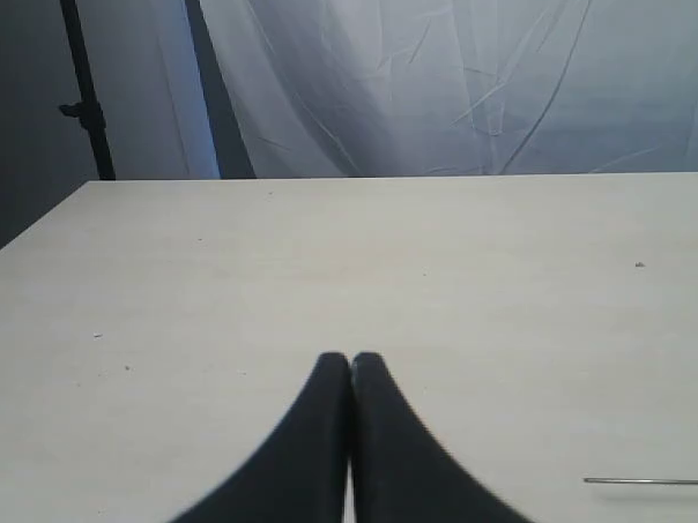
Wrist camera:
**Under 24 inches from the camera, point (459, 120)?
1: Yes
2: No**
2

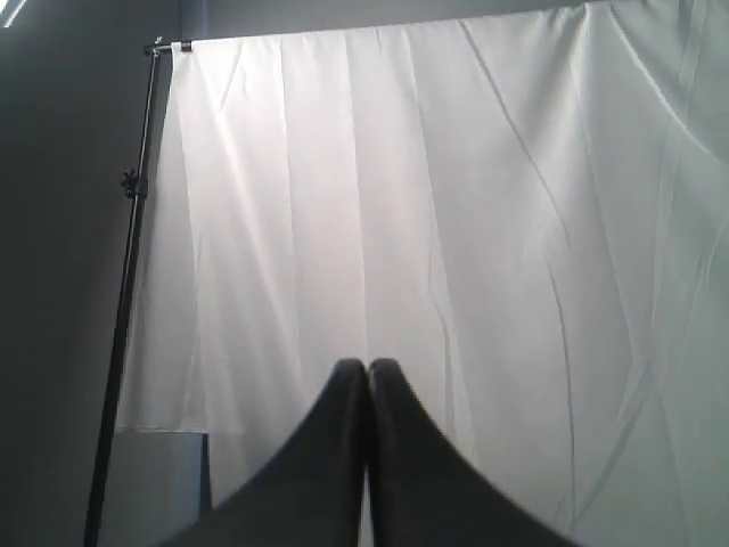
**Under 15 inches from the camera, point (73, 458)?
1: Yes
2: No**
2

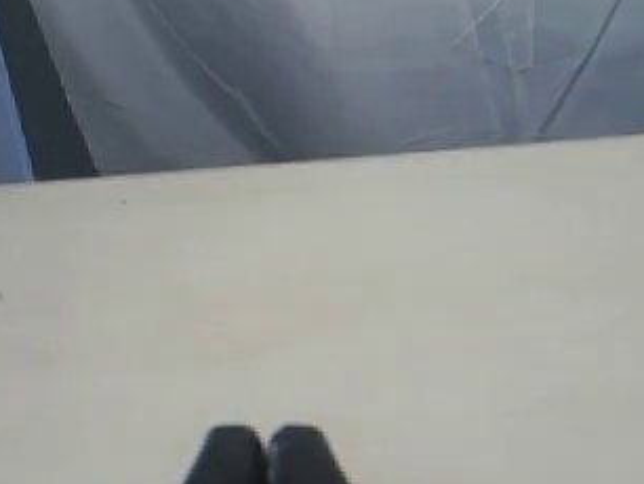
**Under 80 inches from the camera, point (289, 76)?
1: Yes
2: No**
1

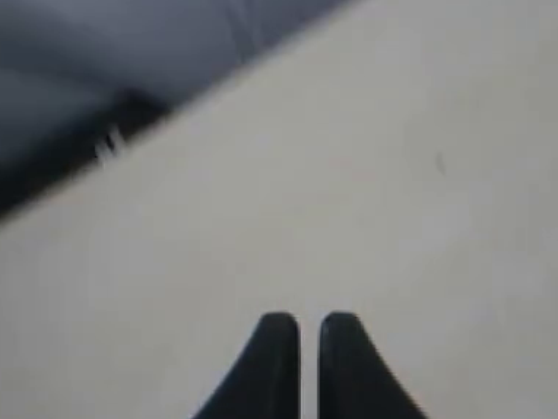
**Under 12 inches from the camera, point (313, 391)?
1: No
2: Yes**
1

